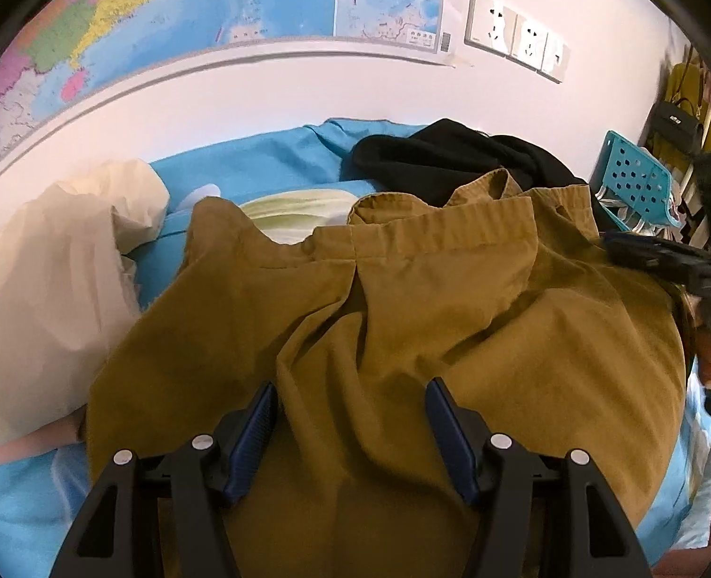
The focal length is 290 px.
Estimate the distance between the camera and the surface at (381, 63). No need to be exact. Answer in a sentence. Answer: The image puts the surface at (381, 63) at a depth of 253 millimetres.
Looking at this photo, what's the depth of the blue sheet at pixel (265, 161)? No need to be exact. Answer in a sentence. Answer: Looking through the camera, the blue sheet at pixel (265, 161) is about 268 millimetres away.
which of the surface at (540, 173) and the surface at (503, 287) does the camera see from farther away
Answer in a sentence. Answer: Of the pair the surface at (540, 173) and the surface at (503, 287), the one farther out is the surface at (540, 173).
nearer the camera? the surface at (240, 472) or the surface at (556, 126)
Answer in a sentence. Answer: Weighing the surface at (240, 472) against the surface at (556, 126) for camera distance, the nearer is the surface at (240, 472).
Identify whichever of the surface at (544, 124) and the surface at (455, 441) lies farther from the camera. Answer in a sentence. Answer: Comparing the surface at (455, 441) and the surface at (544, 124), the more distant object is the surface at (544, 124).
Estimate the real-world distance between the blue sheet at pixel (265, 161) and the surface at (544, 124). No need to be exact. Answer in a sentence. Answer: The vector from the blue sheet at pixel (265, 161) to the surface at (544, 124) has a length of 493 millimetres.
